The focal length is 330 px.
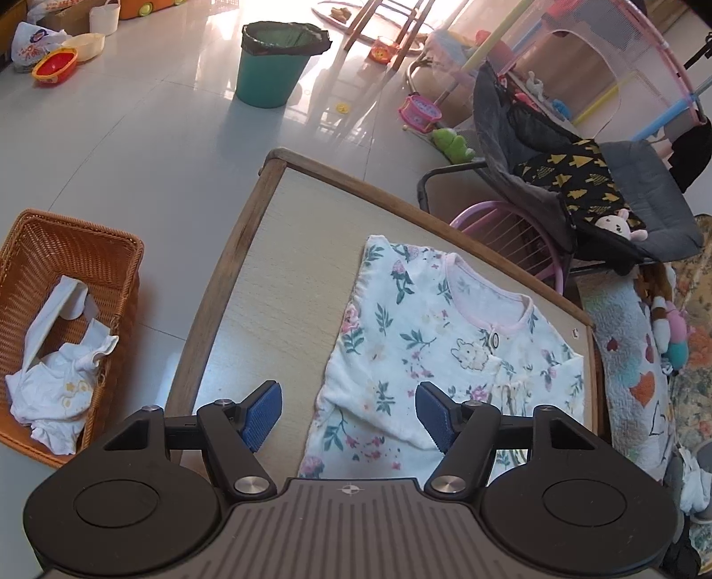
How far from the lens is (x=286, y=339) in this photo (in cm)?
22.6

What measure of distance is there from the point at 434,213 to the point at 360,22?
117.4 cm

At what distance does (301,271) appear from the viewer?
0.821ft

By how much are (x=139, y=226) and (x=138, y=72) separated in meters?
0.734

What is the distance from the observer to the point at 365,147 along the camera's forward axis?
3.470ft

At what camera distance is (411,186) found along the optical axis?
3.516ft

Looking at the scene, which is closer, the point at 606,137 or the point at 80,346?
the point at 80,346

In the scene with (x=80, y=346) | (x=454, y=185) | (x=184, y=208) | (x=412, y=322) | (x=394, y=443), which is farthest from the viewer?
(x=454, y=185)

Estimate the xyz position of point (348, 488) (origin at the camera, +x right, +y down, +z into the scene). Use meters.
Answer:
(-0.001, 0.036, 0.060)

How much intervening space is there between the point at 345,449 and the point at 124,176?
84.9 centimetres

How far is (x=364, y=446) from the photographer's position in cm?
21.5

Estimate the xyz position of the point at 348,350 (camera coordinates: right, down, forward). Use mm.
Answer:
(-2, 28, 221)

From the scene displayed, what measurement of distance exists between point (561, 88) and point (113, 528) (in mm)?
2998

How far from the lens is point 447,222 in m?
1.053

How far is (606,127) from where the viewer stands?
86.7 cm

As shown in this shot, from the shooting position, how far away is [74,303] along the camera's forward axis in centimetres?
49.7

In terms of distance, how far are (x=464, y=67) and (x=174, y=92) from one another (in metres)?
1.121

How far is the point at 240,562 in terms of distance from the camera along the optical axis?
3.9 cm

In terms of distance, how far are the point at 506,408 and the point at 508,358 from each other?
0.175 feet

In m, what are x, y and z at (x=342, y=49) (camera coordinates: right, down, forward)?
(-0.049, -1.353, 1.354)

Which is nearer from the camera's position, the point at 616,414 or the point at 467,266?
the point at 467,266

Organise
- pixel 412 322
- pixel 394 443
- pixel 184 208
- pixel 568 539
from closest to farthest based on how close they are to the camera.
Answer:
pixel 568 539
pixel 394 443
pixel 412 322
pixel 184 208

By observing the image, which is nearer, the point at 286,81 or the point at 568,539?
the point at 568,539
